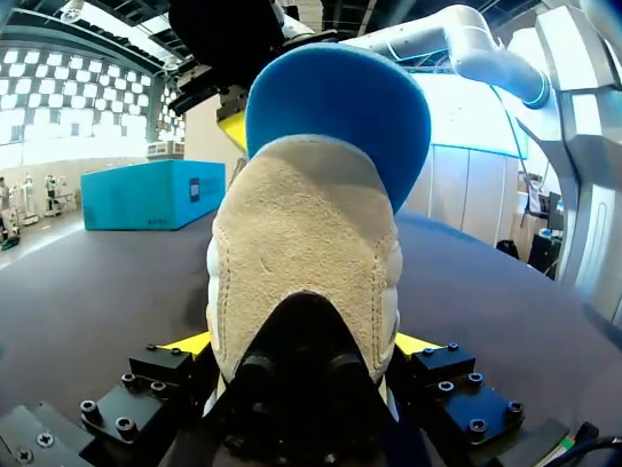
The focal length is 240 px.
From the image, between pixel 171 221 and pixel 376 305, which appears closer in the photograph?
pixel 376 305

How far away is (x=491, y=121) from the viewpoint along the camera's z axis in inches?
52.67

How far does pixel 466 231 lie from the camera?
7.681 ft

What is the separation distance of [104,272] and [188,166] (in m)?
0.311

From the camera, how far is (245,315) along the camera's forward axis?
7.1 centimetres

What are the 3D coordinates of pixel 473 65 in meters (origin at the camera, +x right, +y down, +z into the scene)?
(0.336, -0.347, 0.320)

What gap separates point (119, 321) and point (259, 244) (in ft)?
0.570

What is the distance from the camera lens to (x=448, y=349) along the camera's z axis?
79mm

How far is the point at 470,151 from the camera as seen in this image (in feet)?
6.829

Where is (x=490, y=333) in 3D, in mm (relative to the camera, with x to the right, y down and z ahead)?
(152, 82, 149)

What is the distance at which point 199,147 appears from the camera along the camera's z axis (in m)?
2.418

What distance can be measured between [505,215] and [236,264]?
3104mm

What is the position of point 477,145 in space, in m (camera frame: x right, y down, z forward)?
(1.300, -0.693, 1.479)

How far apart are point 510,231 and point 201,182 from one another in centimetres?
310.2

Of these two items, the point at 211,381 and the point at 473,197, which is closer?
the point at 211,381

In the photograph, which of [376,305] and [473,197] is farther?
[473,197]

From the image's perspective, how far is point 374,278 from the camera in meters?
0.077

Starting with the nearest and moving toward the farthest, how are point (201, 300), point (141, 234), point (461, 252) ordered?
point (201, 300) → point (461, 252) → point (141, 234)

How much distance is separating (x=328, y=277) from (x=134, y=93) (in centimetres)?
679.9

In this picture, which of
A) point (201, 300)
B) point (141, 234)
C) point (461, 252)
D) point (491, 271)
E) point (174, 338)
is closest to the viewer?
point (174, 338)

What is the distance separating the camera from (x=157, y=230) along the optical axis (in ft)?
1.386

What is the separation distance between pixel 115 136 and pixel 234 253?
6140mm

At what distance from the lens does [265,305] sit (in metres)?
0.071
